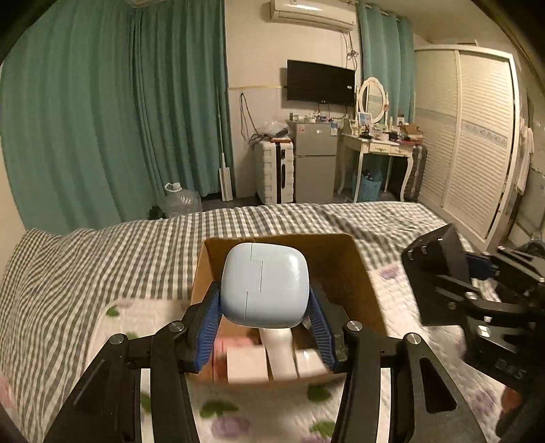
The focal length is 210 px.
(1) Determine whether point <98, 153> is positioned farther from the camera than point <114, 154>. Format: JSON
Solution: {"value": false}
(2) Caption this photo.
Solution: Robot grippers over a box on a bed
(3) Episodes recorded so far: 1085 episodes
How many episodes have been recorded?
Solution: So far, 1085 episodes have been recorded.
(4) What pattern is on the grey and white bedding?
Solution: It has wavy dark and light stripes.
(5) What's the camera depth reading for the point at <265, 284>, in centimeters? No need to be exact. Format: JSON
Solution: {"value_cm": 10}
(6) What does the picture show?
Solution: Black robot arms reach over an open brown box of pale items on a bed, in a room with green curtains, a wall-mounted screen and a white dressing table.
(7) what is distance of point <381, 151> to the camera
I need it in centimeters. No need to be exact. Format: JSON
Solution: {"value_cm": 166}
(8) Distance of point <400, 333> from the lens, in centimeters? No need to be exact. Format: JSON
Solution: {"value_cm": 27}
